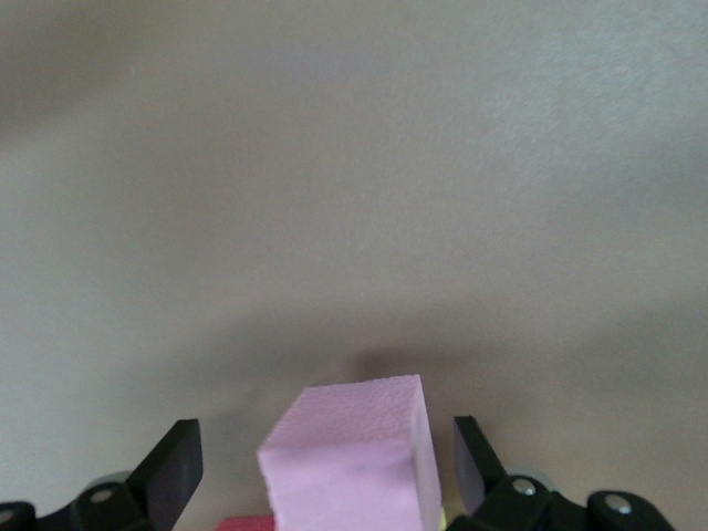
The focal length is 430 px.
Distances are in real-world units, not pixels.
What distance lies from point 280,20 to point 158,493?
196mm

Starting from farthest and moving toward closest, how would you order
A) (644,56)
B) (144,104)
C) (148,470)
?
(144,104)
(644,56)
(148,470)

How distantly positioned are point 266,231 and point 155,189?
0.066 metres

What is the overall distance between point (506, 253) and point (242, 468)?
180mm

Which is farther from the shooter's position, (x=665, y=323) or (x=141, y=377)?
(x=141, y=377)

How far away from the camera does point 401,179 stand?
0.195 m

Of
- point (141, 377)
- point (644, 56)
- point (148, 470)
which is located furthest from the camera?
point (141, 377)

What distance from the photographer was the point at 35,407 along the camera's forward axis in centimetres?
26.3

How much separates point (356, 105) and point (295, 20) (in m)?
0.049

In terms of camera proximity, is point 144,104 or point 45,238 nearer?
point 144,104

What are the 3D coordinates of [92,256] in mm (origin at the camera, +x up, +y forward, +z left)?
(6, 239, 149)

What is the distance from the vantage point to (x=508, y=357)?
0.194 metres

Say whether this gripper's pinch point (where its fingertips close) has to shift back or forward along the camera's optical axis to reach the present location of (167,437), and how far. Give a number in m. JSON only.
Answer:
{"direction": "back", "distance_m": 0.032}

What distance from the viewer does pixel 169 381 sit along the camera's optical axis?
23.8 cm

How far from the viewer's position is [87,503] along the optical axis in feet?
0.325

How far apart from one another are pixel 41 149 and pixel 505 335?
0.266 metres

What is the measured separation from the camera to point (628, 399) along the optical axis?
185mm

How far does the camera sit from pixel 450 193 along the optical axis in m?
0.191

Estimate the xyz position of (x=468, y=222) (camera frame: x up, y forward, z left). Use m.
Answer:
(0.020, 0.191, -0.050)

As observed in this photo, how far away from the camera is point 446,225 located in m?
0.193

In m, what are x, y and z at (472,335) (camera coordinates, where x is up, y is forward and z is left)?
(-0.032, 0.197, -0.053)

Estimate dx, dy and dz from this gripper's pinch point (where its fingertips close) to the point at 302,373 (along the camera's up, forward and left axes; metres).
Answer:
(0.006, 0.054, 0.017)

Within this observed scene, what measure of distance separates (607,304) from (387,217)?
102mm

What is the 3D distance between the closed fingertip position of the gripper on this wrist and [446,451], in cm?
7.5

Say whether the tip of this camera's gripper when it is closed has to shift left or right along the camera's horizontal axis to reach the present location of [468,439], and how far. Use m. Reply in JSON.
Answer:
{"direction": "right", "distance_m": 0.045}

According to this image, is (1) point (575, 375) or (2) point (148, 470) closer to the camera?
(2) point (148, 470)

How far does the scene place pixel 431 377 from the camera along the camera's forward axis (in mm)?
204
